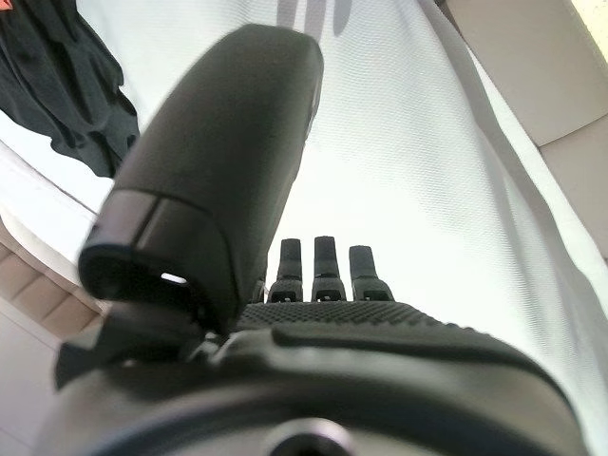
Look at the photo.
3D dist the spot at (112, 94) to the spot at (78, 35): 7cm.
3D dist the spot at (140, 117) to the black garment at (58, 76): 10cm.
3D dist the spot at (187, 52) to the spot at (126, 135): 17cm.
